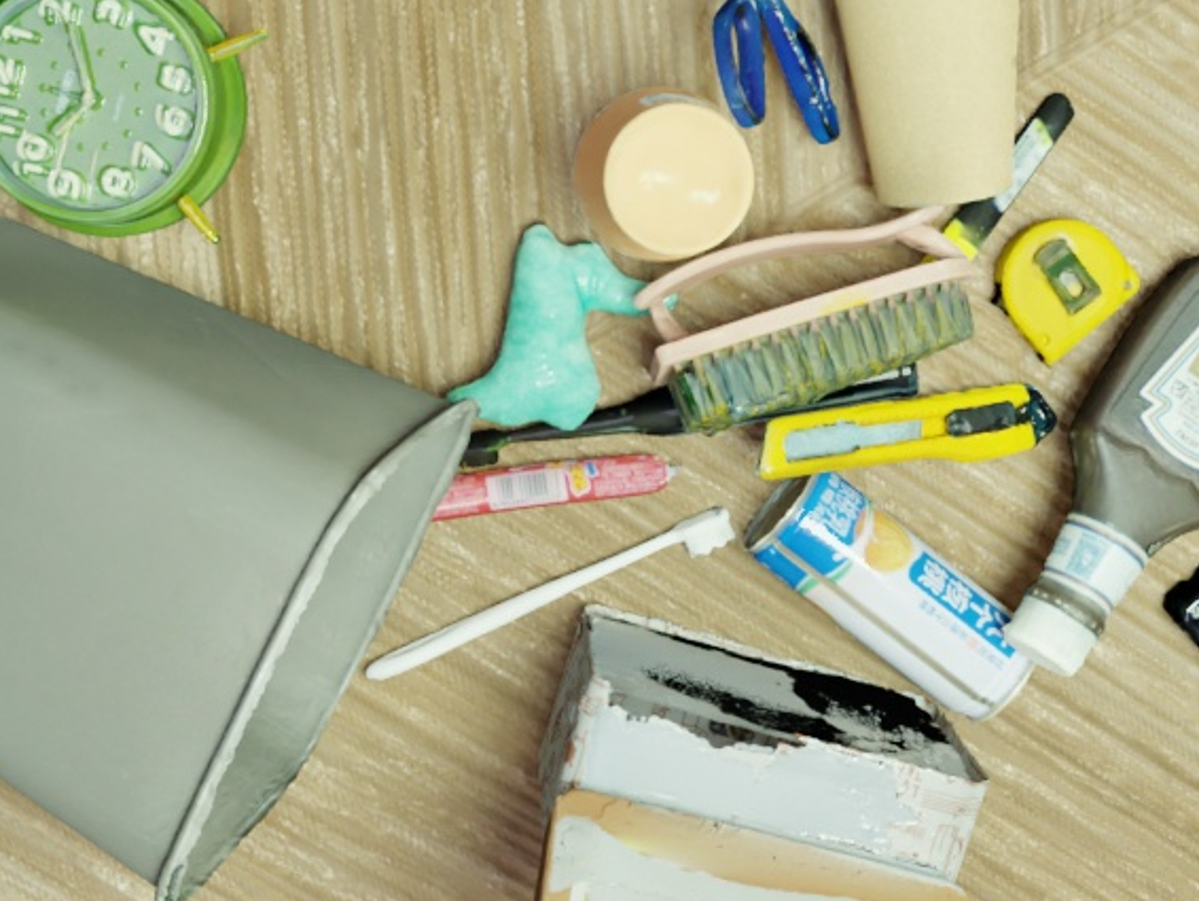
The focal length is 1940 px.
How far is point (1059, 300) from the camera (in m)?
0.86
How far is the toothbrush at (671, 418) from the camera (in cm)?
87.2
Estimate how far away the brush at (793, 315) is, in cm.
83.6
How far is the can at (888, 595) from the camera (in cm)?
87.6
